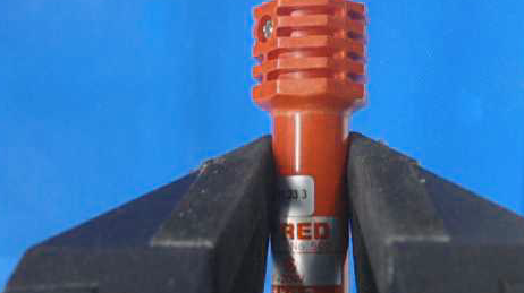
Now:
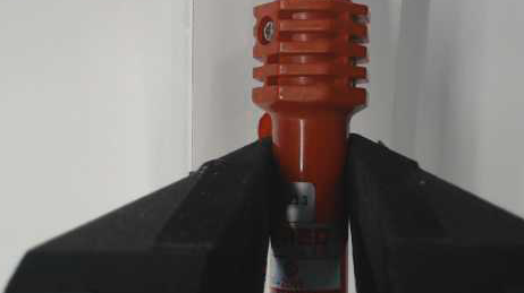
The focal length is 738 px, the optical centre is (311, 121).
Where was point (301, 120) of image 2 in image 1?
moved
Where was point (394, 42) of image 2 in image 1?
out of view
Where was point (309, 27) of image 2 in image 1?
moved
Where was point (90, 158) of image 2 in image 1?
out of view
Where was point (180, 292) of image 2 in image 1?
on the gripper
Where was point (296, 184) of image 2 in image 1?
moved
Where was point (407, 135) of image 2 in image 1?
out of view
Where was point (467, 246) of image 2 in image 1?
on the gripper
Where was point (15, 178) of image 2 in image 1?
out of view
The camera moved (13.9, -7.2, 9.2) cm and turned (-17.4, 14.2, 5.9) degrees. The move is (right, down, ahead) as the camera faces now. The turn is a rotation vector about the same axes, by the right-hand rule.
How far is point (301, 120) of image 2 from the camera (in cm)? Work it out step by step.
In image 1: it moved, so can't triangulate
Depth ≈ 14.5 cm
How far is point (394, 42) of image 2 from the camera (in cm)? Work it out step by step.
In image 1: out of view, so can't triangulate
Depth ≈ 21.7 cm
